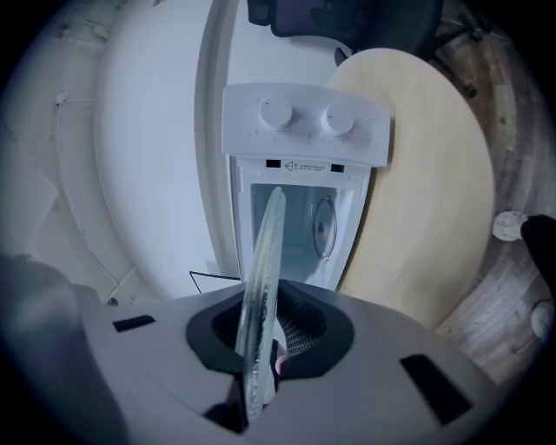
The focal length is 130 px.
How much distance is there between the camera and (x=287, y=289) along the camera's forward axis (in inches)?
3.47

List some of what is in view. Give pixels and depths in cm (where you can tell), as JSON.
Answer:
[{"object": "plate", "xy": [263, 278]}, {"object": "knobs", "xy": [338, 120], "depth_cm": 12.5}]

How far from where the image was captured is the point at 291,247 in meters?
0.535

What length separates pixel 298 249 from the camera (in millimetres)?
523

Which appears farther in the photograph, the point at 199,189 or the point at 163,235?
the point at 163,235

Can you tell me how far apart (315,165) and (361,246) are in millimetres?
190

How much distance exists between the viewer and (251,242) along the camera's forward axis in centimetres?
24.2

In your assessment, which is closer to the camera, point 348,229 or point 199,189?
point 348,229

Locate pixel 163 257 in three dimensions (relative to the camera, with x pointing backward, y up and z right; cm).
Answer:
(-114.6, -42.6, -124.3)

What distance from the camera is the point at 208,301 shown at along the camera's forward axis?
0.066 meters

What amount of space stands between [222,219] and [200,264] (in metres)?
0.553

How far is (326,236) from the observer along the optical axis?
341 millimetres

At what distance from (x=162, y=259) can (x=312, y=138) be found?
1769mm

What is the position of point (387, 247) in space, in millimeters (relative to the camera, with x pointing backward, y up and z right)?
(-179, -47, 185)

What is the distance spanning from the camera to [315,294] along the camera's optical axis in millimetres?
80

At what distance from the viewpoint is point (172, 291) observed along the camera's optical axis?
147.7 centimetres

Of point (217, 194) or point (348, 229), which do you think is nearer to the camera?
point (348, 229)

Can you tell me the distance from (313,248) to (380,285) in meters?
0.258
